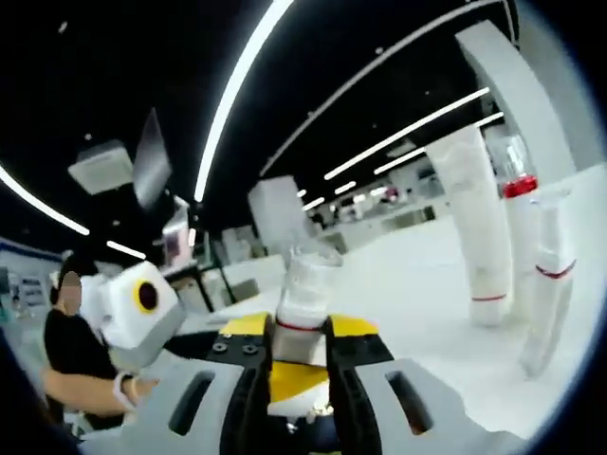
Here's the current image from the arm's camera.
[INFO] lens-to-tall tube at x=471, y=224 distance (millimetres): 125
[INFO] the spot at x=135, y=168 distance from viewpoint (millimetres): 840
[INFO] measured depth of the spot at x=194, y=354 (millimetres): 121
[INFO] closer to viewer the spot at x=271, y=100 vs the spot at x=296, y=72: spot at x=296, y=72
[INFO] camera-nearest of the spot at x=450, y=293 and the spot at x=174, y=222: spot at x=450, y=293
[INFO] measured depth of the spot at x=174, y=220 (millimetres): 846
